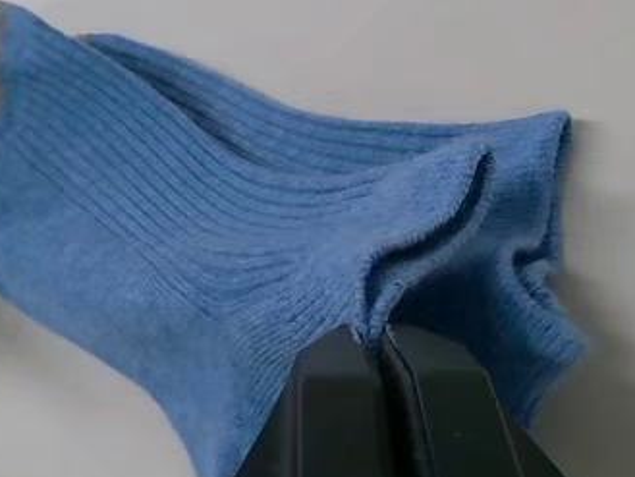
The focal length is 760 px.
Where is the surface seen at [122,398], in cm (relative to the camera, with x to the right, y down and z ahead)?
(-5.1, 4.2, 19.4)

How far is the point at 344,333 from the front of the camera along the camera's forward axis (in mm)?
93

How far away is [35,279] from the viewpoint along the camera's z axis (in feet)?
0.669

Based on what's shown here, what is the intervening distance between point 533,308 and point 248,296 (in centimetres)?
6.4

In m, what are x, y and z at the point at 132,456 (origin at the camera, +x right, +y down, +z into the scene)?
(-0.046, 0.054, 0.185)

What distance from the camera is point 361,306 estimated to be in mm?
113

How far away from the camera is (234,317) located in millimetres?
161

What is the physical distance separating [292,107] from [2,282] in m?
0.095

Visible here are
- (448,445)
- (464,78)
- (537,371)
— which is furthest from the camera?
(464,78)

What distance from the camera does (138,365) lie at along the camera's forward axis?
7.39 inches

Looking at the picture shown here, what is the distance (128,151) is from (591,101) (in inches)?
4.51

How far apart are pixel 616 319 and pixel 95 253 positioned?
0.417 ft

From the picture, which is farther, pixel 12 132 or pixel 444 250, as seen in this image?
pixel 12 132

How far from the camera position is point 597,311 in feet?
0.439

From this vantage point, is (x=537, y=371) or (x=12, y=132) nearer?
(x=537, y=371)

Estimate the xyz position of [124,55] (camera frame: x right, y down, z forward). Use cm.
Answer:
(-6.1, -5.7, 23.8)

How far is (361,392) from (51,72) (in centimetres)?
16.9

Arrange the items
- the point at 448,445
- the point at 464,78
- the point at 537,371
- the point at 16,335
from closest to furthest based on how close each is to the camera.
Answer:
the point at 448,445 < the point at 537,371 < the point at 464,78 < the point at 16,335

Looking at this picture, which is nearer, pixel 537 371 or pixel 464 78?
pixel 537 371

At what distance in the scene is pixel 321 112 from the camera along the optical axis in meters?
0.196

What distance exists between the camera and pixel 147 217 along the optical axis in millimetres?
191

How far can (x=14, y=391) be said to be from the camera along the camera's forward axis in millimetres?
226

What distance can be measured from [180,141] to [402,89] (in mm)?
58
